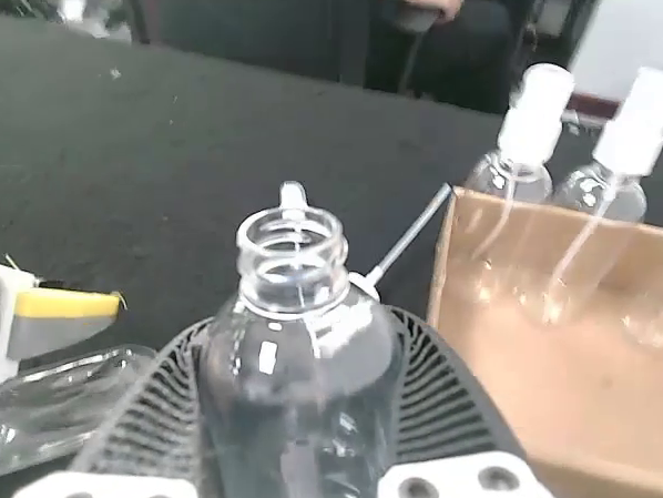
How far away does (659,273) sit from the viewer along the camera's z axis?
332 mm

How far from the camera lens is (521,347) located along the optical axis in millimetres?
326

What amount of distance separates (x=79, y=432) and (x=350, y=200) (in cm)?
24.9

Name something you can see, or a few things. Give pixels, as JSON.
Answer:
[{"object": "uncapped bottle", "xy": [293, 318]}]

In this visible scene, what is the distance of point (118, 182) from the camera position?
0.410m

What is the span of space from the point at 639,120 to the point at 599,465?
0.153 m

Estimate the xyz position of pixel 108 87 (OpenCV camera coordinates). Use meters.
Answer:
(-0.225, -0.163, 0.505)

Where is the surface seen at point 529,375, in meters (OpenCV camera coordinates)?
(0.122, 0.078, 0.314)

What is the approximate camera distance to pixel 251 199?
1.324ft

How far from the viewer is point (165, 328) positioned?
0.318 meters

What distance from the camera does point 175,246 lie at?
0.365 meters

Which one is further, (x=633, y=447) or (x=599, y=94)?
(x=599, y=94)

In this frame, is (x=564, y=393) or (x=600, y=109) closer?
(x=564, y=393)

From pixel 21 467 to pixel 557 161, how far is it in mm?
464

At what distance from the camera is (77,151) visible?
43.5 cm

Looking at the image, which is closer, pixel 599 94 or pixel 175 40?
pixel 175 40

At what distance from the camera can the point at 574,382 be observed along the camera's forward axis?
0.313m

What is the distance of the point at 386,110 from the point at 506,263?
0.242m
